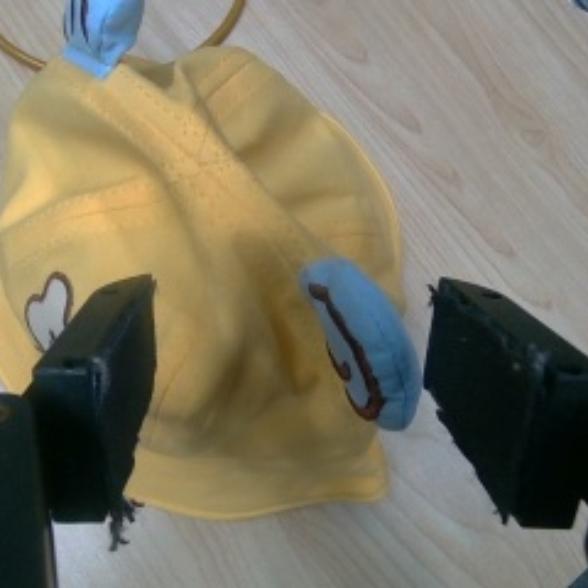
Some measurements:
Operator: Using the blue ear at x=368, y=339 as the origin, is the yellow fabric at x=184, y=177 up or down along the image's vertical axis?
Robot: up
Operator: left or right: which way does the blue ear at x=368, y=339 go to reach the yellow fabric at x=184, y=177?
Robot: left
